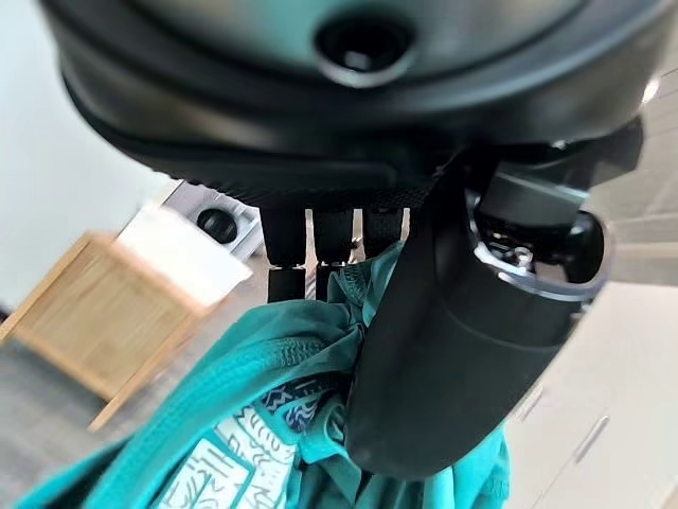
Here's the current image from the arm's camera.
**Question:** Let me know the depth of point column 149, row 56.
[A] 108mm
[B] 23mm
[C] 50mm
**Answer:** C

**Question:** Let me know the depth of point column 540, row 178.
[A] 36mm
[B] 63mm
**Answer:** B

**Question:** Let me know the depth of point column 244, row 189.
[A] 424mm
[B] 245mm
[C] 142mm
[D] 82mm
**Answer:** D

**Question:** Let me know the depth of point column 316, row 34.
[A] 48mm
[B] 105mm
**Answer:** A

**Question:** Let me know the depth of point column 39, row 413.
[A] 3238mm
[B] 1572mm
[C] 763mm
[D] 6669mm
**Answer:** C

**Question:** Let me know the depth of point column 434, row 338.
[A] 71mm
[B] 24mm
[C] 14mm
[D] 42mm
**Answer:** A

